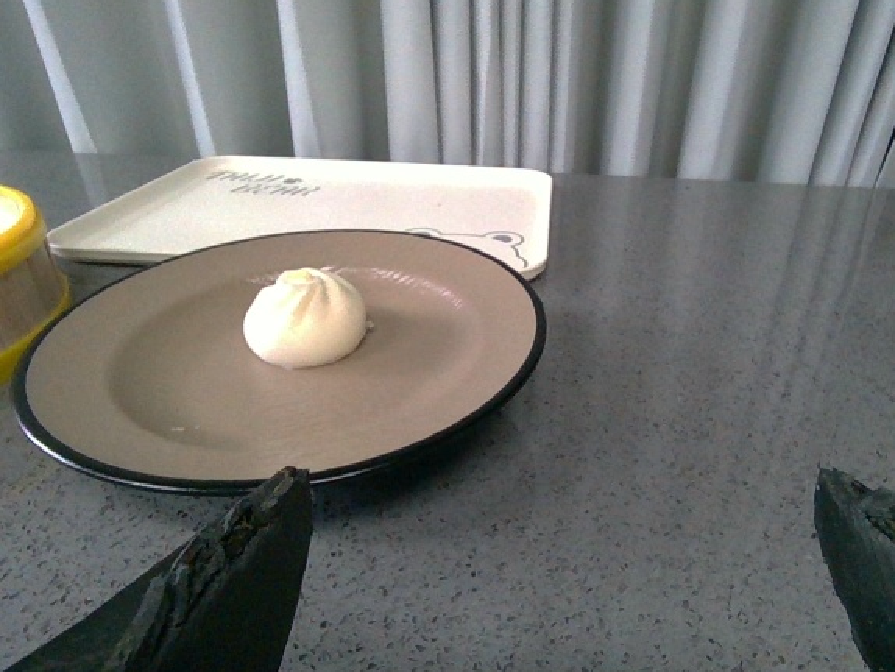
### How far would my fingertips travel in a straight line to get to the plate at column 144, row 390?
Roughly 240 mm

